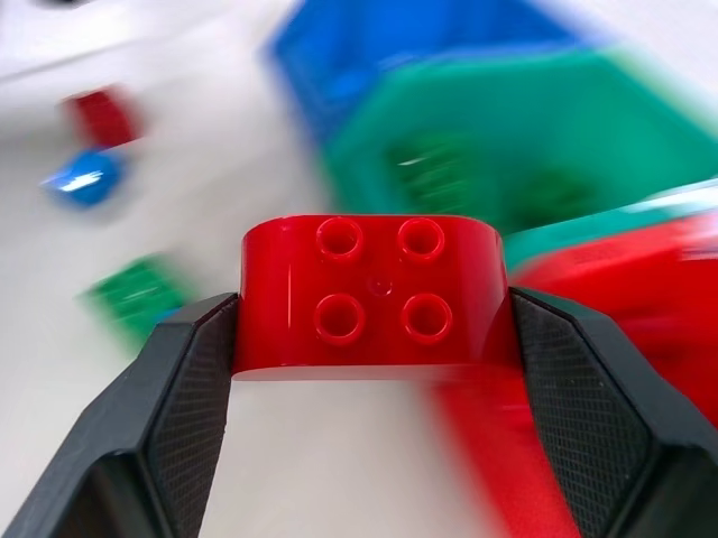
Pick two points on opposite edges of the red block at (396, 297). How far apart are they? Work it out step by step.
Actual size ≈ 5.7 cm
Edges: (240, 297), (505, 297)
Apparent size = 505 - 240 = 265 px
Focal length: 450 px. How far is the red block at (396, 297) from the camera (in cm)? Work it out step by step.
Distance = focal length * actual size / apparent size = 450 * 5.7 / 265 = 9.7 cm
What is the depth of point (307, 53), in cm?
29.9
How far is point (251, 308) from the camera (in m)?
0.094
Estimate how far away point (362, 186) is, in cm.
21.6
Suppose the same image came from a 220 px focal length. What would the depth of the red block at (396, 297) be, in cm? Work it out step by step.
Distance = focal length * actual size / apparent size = 220 * 5.7 / 265 = 4.7 cm
